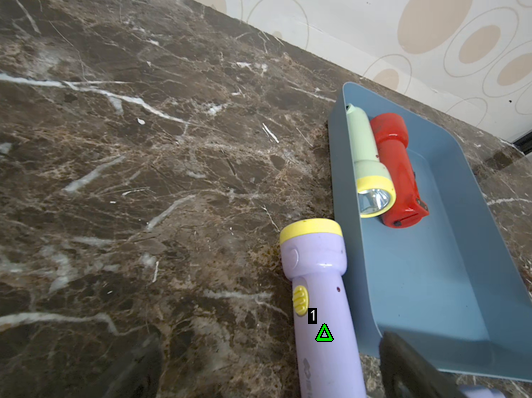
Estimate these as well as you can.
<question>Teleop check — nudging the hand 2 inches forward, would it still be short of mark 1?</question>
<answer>no</answer>
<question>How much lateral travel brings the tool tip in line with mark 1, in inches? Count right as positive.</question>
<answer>+1.2</answer>
